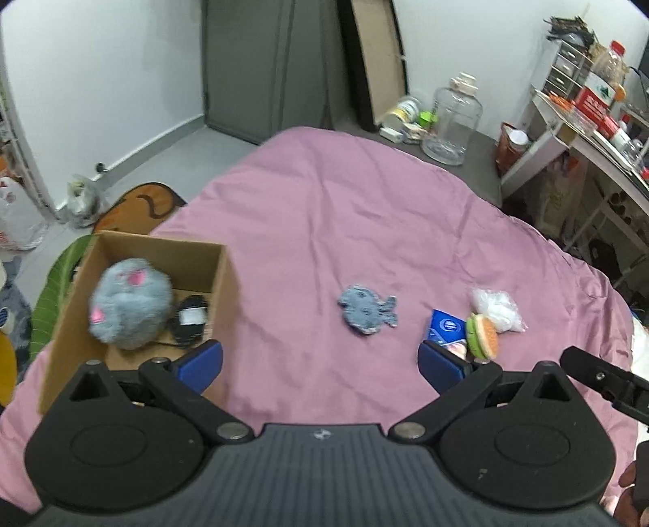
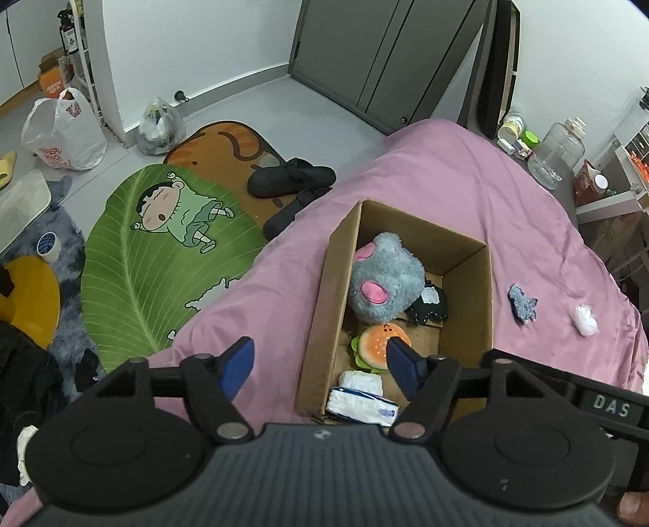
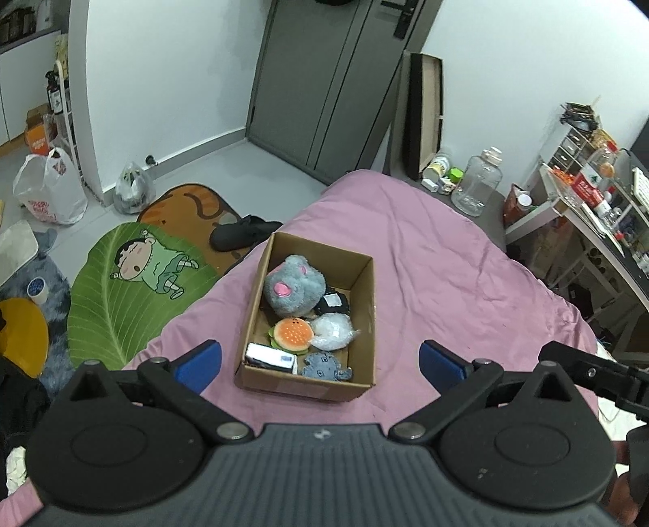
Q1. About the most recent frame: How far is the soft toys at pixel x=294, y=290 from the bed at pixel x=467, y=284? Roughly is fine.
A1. 41 centimeters

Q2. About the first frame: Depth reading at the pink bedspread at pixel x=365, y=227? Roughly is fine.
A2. 43 centimeters

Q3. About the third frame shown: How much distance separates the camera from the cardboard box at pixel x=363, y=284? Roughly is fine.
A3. 44 centimeters

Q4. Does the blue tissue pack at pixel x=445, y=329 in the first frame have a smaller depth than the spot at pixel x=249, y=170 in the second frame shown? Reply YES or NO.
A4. YES

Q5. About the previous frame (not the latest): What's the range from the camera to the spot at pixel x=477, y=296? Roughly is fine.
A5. 29 centimeters

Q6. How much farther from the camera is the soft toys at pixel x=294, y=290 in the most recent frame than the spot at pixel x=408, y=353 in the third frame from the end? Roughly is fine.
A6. 6 centimeters

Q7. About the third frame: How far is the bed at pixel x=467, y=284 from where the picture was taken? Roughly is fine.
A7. 59 centimeters

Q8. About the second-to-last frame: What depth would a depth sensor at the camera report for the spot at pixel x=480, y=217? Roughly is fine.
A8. 44 centimeters

